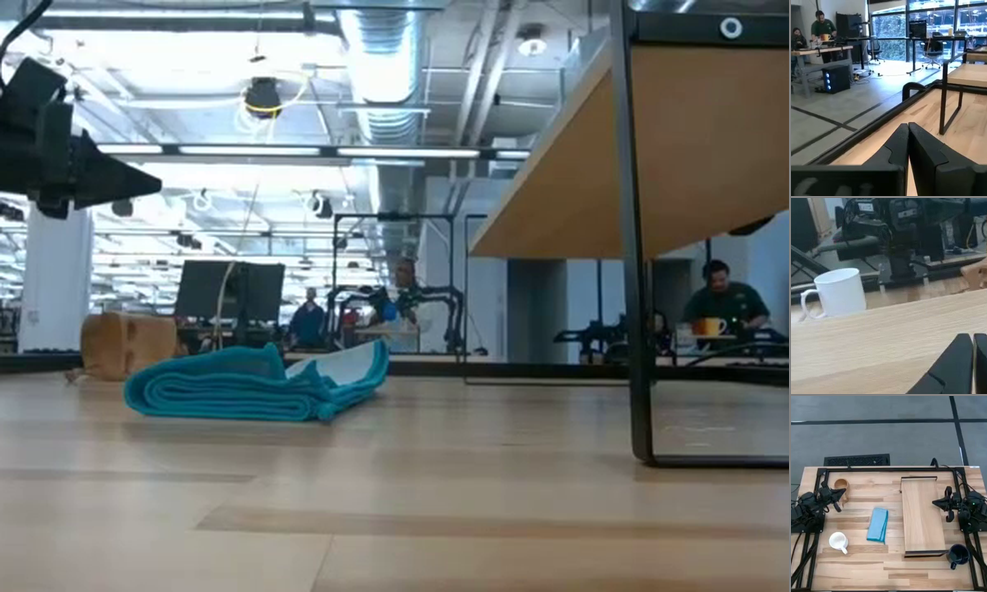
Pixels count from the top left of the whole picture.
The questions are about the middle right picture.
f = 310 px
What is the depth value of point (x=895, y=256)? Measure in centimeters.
Approximately 74.8 centimeters.
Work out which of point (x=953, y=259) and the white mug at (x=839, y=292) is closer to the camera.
Should be the white mug at (x=839, y=292).
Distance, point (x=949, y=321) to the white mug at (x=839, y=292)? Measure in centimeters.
Straight line: 40.0 centimeters.
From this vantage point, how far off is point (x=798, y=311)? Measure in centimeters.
About 73.7 centimeters.
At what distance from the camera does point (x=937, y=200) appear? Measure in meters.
The camera is 0.586 meters from point (x=937, y=200).
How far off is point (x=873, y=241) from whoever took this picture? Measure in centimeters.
That's 106.1 centimeters.
